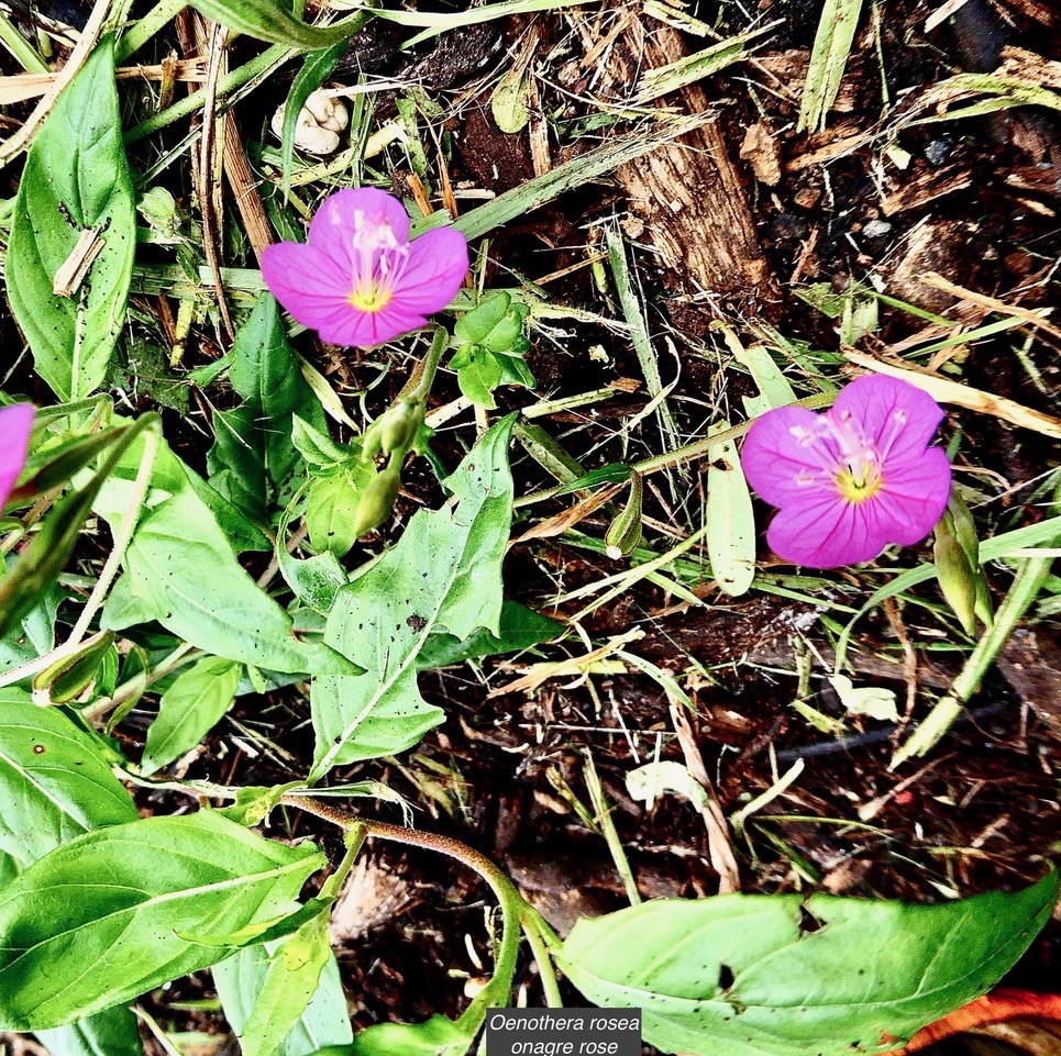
The length of the green stem at (687, 449) is about 4.1cm.
Width-wise, the green leaf at (61, 219) comes in at 1.4cm.
From the flower bud at (955, 574) to the piece of bark at (684, 175) it is 5.7cm.
The span of the pink flower at (849, 474) from edge to edge is 2.2cm.
Taking its longest dimension, the piece of bark at (684, 175) measures about 4.0cm.
The estimated length of the green leaf at (61, 219) is 4.2cm.
The piece of bark at (684, 175) has a width of 1.3cm.
